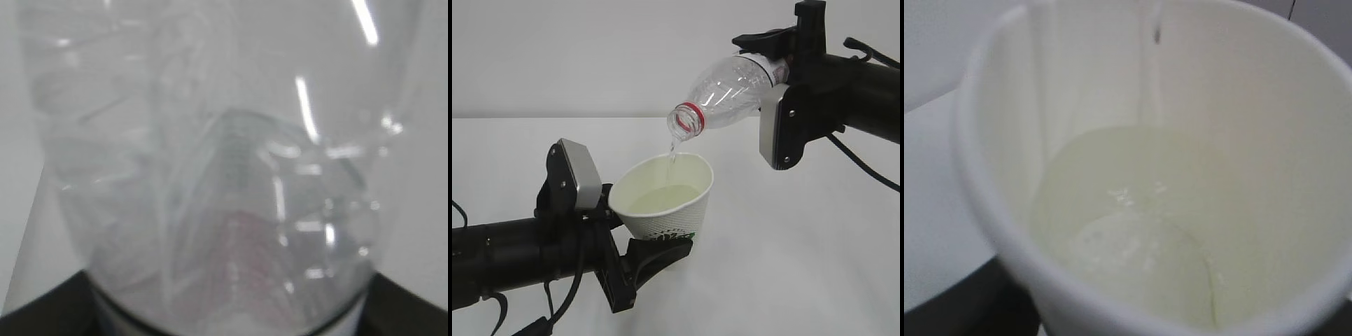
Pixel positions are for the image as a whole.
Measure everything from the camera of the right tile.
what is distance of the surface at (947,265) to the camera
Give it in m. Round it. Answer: 0.27 m
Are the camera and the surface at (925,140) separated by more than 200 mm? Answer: yes
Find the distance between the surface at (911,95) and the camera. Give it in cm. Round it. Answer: 45 cm
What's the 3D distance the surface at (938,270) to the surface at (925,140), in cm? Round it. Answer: 19 cm
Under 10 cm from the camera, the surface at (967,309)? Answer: yes
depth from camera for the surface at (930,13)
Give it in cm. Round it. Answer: 42 cm
